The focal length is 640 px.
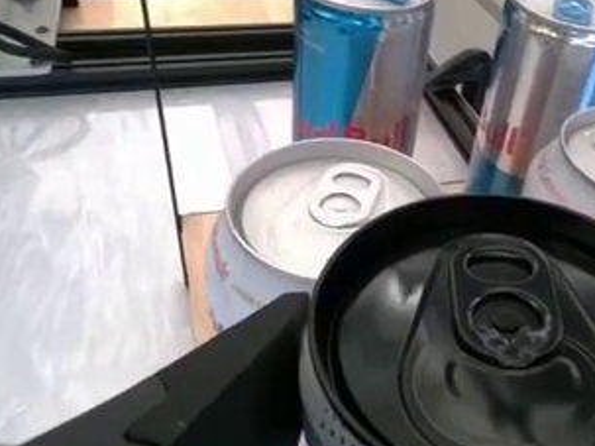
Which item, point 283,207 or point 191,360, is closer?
point 191,360

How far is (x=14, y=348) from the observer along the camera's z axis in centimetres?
33.6

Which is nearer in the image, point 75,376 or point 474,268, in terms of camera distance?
point 474,268

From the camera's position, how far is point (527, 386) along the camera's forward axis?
0.08 metres

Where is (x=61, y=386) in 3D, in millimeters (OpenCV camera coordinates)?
(-106, 75, 318)

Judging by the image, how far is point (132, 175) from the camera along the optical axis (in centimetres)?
43.9

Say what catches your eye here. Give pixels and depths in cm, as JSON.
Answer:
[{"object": "blue can", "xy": [364, 50], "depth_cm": 22.5}, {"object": "silver-lidded can", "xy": [309, 207], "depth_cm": 15.6}, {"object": "black-topped can", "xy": [505, 336], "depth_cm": 8.6}, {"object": "slim silver-blue can", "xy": [558, 65], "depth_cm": 22.2}]

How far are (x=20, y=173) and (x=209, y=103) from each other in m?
0.14

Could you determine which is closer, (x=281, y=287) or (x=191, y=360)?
(x=191, y=360)

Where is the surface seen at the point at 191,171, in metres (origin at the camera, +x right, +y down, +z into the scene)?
(-0.067, -0.034, 0.443)

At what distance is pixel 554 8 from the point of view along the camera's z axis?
0.744ft

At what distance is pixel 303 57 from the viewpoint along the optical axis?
242 mm

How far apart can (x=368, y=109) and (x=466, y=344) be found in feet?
0.54

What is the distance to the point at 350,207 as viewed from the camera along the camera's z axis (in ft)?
0.51

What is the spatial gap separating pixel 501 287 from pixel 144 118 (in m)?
0.43

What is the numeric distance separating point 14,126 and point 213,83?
0.466 feet

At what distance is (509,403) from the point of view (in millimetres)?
80

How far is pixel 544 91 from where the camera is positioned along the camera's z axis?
0.23m
